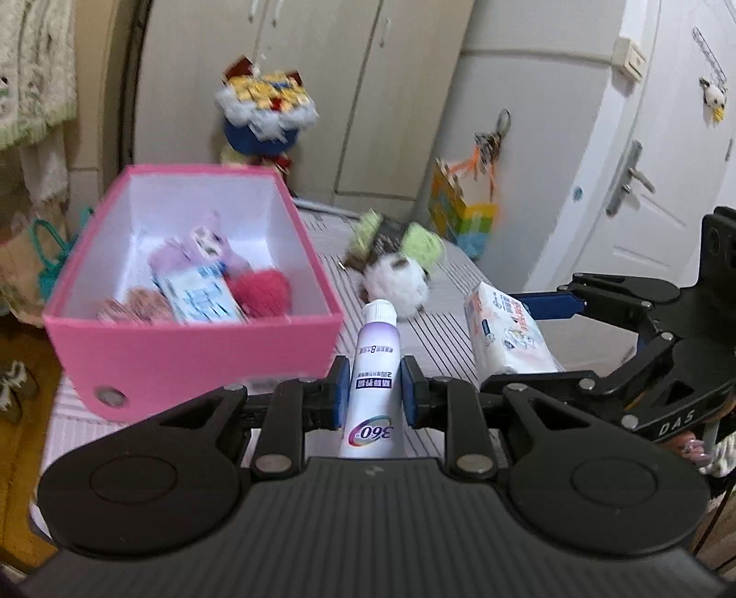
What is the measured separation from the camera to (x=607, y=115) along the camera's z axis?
58.7cm

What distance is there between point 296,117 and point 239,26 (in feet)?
1.292

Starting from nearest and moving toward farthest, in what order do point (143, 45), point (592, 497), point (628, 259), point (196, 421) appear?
point (592, 497), point (196, 421), point (143, 45), point (628, 259)

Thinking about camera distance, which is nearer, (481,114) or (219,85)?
(219,85)

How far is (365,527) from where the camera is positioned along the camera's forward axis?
0.143ft

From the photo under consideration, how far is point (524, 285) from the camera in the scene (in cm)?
83.2

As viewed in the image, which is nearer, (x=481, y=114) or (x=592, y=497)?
(x=592, y=497)

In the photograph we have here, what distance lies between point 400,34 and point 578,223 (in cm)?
80.9

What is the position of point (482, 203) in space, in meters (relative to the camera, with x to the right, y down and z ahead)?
(0.296, -0.214, 0.870)

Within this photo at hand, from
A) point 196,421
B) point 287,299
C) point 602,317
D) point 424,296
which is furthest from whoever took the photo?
point 424,296

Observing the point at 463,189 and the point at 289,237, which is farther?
the point at 463,189

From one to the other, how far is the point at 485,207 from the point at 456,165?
0.190 meters

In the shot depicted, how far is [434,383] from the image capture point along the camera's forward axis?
11.0 cm

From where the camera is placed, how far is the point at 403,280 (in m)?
0.390

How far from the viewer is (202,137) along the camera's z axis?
0.887 meters

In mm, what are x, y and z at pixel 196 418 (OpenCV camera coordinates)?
(-46, 36, 77)

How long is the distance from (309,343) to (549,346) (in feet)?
3.300

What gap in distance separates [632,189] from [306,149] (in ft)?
3.296

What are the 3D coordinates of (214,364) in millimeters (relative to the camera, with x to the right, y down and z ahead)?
(-100, 52, 199)

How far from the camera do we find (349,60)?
36.10 inches

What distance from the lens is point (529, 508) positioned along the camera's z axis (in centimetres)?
4.4

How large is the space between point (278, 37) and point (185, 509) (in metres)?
1.098

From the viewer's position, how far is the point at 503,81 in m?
0.882
